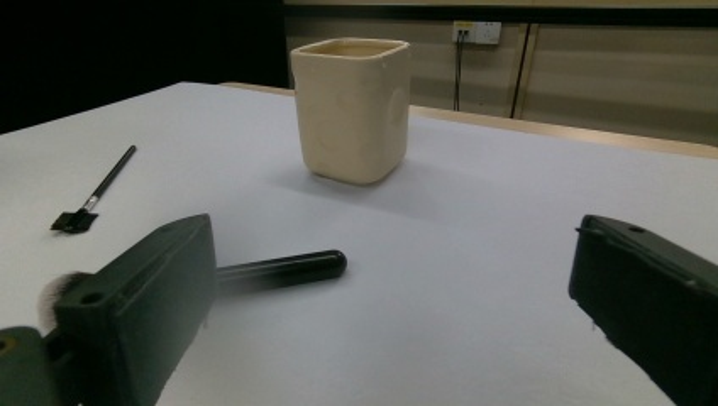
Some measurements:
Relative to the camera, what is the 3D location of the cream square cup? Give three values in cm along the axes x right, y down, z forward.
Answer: (-0.4, -7.1, 28.0)
